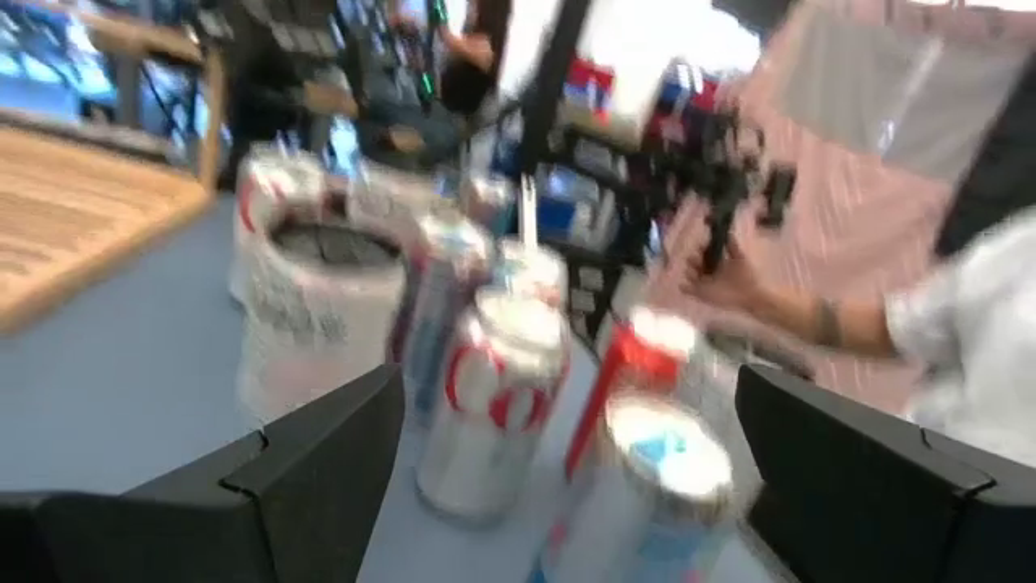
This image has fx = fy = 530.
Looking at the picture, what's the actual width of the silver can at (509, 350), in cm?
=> about 5.6 cm
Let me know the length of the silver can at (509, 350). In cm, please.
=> about 12.9 cm
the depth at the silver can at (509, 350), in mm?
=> about 255 mm
